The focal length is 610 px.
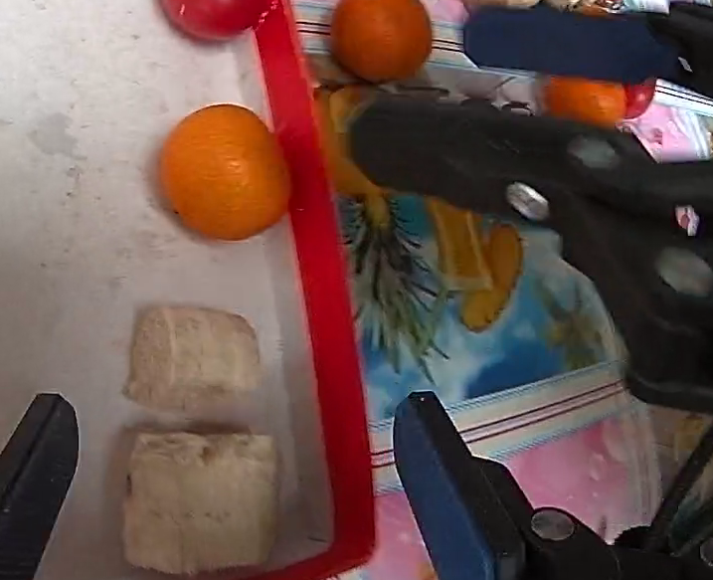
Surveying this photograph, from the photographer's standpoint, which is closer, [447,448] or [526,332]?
[447,448]

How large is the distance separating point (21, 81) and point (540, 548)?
16.2cm

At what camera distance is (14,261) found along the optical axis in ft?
0.434

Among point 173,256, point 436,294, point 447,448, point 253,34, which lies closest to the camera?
point 447,448

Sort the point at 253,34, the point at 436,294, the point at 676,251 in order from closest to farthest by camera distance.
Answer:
the point at 676,251
the point at 253,34
the point at 436,294

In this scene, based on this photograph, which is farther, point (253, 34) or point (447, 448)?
point (253, 34)

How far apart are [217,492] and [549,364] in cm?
14.4

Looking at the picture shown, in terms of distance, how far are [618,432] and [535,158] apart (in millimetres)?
177

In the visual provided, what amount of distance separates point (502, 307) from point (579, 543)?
145 millimetres

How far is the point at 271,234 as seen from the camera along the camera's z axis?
0.562 feet

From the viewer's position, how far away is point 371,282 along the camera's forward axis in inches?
7.57

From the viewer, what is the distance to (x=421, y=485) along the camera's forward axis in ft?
0.340

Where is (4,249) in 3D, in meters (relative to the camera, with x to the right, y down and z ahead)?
(-0.085, -0.009, 0.131)

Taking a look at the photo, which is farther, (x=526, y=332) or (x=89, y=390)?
(x=526, y=332)

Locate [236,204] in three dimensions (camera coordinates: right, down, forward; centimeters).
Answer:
(-2.9, -2.0, 14.3)

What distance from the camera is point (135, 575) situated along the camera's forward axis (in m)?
0.130

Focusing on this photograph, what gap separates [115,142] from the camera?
154mm

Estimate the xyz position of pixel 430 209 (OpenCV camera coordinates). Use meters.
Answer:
(0.026, -0.027, 0.211)

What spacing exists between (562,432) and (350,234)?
0.110 m

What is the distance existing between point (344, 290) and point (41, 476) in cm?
8.7

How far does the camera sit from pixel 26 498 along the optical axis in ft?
0.261

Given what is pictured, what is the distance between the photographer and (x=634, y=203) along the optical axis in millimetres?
83

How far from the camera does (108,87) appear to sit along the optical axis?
0.156m
